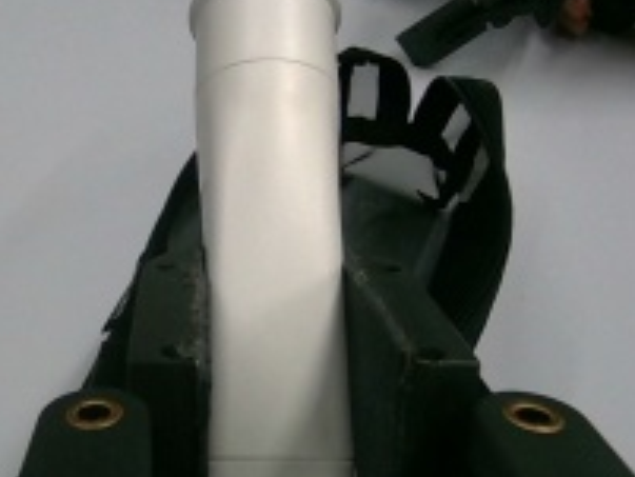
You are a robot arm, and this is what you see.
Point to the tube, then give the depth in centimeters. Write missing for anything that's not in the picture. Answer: (270,197), 10.7cm
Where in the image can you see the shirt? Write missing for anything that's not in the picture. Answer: missing
